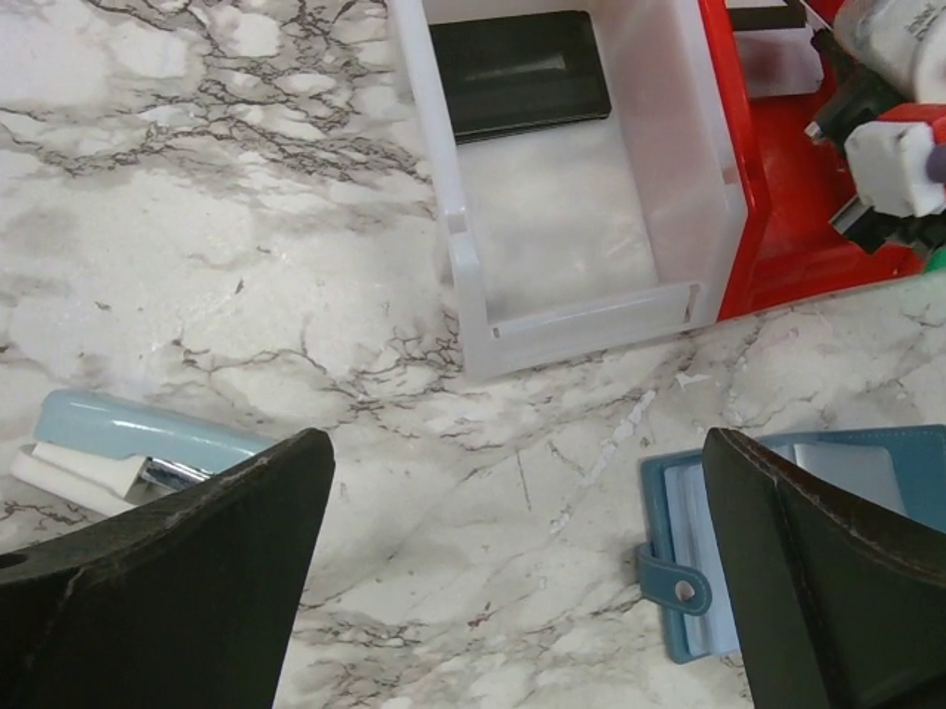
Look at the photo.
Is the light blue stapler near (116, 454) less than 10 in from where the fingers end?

Yep.

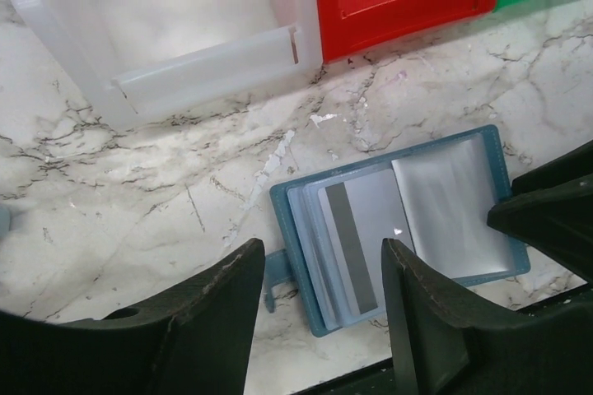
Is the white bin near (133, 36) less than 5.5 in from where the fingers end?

Nope.

